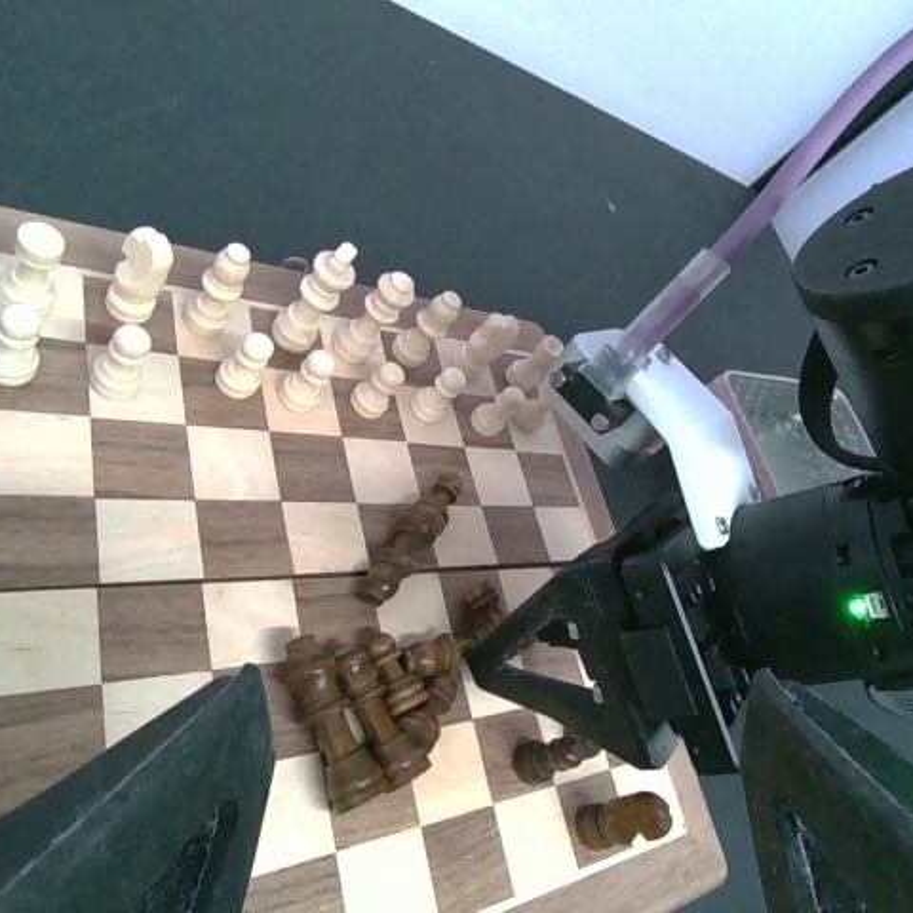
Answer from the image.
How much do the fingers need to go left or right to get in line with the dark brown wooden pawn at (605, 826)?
Right: 3.4 centimeters
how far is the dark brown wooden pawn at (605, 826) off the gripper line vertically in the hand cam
Down: 16.5 centimeters
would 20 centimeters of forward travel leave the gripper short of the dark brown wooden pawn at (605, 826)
No
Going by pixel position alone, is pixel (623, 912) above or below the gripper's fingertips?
Below
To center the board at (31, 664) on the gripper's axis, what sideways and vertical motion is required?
Left: 13.1 centimeters, down: 6.5 centimeters
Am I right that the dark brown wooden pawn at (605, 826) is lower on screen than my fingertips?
Yes
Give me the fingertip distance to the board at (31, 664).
16.8 centimeters
